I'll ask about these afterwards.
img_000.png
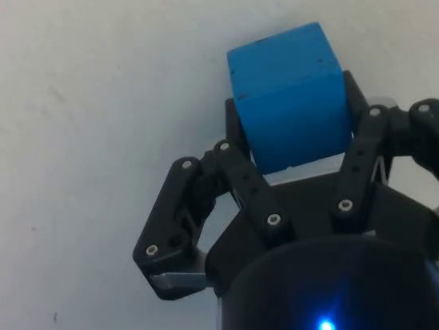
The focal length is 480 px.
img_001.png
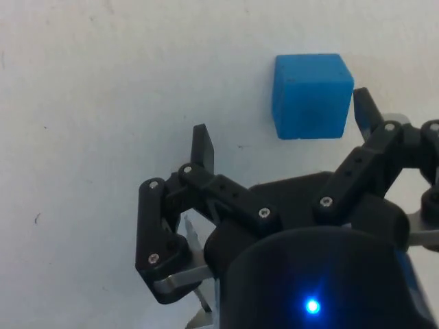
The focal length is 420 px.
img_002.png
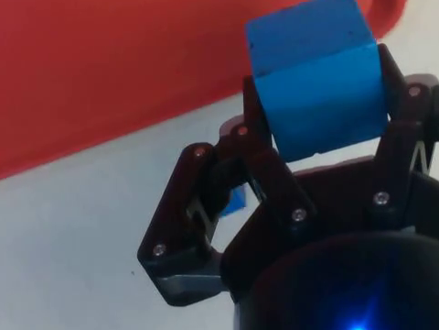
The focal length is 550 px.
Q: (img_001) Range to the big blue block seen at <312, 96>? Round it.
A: 29 centimeters
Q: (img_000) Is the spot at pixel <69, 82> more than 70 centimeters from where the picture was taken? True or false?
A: False
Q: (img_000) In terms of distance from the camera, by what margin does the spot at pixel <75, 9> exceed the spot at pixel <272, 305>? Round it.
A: 16 centimeters
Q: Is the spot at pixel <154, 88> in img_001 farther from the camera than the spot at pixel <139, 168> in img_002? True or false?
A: False
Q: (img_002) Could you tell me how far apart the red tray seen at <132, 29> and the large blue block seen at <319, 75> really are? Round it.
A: 19 centimeters
